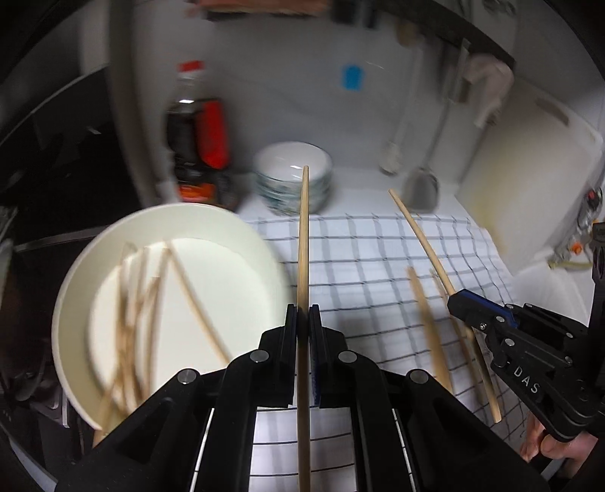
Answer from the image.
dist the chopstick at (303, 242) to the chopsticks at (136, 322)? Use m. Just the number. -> 0.232
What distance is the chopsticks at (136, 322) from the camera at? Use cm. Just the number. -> 21.9
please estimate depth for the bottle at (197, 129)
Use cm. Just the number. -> 25.0
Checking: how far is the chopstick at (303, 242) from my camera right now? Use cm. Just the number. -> 14.9
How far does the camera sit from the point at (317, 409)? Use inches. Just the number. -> 8.2
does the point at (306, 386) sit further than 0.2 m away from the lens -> no
